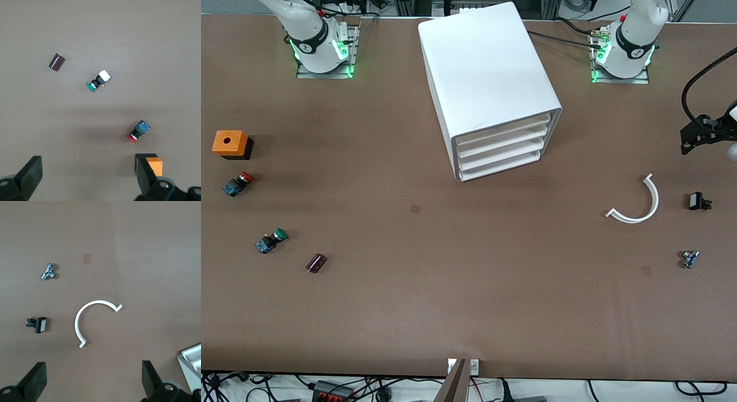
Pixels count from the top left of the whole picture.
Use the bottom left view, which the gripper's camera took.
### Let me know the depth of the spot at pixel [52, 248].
21.1 inches.

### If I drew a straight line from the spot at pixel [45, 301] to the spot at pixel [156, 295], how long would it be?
14.6 inches.

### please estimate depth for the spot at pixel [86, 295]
21.5 inches.

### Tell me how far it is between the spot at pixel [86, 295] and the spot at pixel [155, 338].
10.9 inches.

